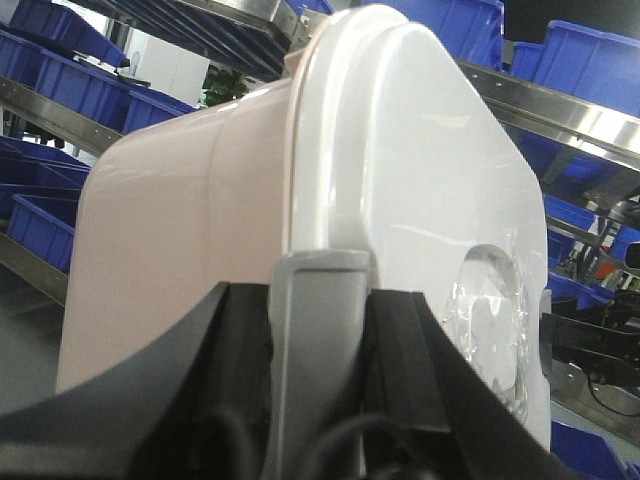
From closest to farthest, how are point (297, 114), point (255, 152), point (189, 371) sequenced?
point (189, 371)
point (297, 114)
point (255, 152)

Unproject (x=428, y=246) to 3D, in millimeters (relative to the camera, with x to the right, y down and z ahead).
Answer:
(40, 10, 163)

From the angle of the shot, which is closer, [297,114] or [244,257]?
[297,114]

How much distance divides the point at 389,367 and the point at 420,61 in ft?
0.339

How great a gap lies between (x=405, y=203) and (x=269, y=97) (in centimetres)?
5.9

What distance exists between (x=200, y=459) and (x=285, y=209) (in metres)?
0.066

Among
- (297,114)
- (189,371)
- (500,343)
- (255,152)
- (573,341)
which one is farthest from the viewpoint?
(573,341)

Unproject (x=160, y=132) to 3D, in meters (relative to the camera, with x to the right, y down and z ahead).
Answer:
(-0.066, -0.038, 0.221)

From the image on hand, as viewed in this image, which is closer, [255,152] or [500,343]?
[255,152]

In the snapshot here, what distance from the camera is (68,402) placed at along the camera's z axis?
0.065 metres

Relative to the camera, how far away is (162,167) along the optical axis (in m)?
0.201

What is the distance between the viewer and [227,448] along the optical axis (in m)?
0.076

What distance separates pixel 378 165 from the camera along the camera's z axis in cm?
13.0

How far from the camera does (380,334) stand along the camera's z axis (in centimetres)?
9.3

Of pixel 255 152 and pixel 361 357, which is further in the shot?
pixel 255 152

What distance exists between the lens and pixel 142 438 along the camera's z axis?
0.059 meters

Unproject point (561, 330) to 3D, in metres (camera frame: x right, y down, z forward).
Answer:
(0.188, 0.084, 0.370)

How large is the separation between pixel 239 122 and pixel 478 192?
0.105 metres

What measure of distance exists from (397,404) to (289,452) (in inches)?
1.06

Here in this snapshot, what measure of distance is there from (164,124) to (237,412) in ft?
0.592

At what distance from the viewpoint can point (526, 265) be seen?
0.921ft

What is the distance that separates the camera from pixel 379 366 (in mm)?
85

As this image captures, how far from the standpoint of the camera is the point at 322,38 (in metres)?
0.131
